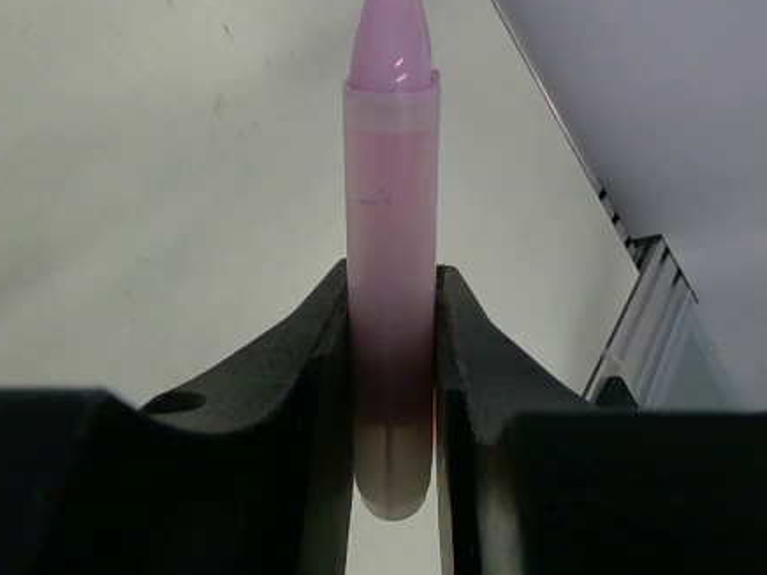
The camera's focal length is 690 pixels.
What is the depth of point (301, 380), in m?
0.084
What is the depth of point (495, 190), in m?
0.540
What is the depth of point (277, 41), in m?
0.418
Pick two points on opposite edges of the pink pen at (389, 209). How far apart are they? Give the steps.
Physical span ≈ 1.4 cm
Endpoints: (347, 209), (435, 209)
Apparent span = 435 - 347 = 88 px
